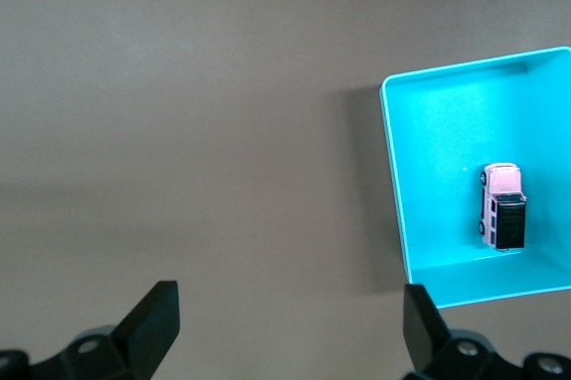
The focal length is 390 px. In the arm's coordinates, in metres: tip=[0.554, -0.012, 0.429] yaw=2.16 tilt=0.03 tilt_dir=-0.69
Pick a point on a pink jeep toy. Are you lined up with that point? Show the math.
Pink jeep toy: at (502, 205)
Where the gripper would land: (318, 158)
Error right in the picture ≈ 0.251 m
Error up in the picture ≈ -0.060 m
Picture right, in the arm's axes = (cos(yaw), sin(yaw)) = (cos(2.16), sin(2.16)) = (-0.556, 0.831)
Picture up, in the arm's axes = (-sin(yaw), cos(yaw)) = (-0.831, -0.556)
Move = error right × picture right + error up × picture up = 0.251 × (-0.556, 0.831) + (-0.060) × (-0.831, -0.556) = (-0.090, 0.242) m
Goal = tip + move = (0.554, -0.012) + (-0.090, 0.242) = (0.464, 0.230) m
Distance to move = √((-0.090)² + 0.242²) = 0.258 m
Lined up (within 0.02 m)? 0.258 ≥ 0.02, so no
